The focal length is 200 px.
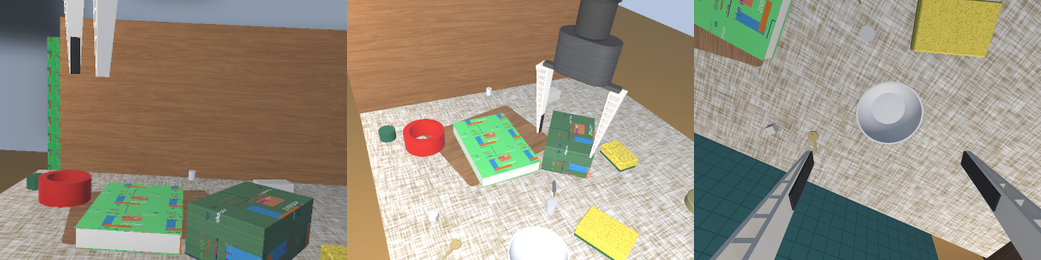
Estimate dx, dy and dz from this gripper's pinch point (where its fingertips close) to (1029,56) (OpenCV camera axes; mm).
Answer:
(262, -142, 212)

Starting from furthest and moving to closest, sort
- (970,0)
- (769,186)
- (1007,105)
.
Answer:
(769,186) → (1007,105) → (970,0)

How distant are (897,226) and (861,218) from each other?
0.540ft

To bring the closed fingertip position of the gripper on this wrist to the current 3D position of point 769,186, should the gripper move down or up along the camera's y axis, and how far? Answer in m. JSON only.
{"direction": "down", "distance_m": 0.166}

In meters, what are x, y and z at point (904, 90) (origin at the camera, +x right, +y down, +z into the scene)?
(0.066, -0.070, 0.346)

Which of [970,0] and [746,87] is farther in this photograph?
[746,87]

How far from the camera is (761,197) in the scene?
59.1cm

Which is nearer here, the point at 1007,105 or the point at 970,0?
the point at 970,0

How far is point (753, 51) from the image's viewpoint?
31.0 cm

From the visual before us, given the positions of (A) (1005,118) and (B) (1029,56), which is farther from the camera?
(A) (1005,118)

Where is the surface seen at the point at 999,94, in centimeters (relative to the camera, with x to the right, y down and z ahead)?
(24.4, -6.6, 36.2)

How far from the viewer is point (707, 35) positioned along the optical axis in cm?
33.3

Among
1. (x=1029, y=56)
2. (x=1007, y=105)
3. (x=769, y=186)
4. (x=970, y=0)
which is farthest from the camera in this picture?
(x=769, y=186)

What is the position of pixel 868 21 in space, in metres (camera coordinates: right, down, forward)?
(0.001, -0.176, 0.317)

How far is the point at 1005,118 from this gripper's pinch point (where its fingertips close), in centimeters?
36.9

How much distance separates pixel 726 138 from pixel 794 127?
156 millimetres

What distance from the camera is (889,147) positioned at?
0.42 metres

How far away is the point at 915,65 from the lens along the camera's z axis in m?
0.34

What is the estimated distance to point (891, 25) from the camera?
318 millimetres

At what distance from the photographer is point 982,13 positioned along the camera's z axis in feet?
0.91

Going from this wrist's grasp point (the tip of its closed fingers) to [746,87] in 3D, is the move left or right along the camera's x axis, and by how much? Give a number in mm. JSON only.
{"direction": "left", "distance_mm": 240}

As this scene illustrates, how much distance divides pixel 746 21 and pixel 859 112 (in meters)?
0.22

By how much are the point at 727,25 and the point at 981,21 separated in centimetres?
37.7

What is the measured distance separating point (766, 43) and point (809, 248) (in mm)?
520

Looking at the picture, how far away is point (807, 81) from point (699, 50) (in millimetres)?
192

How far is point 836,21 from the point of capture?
318 millimetres

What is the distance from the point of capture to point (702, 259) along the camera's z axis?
0.41 metres
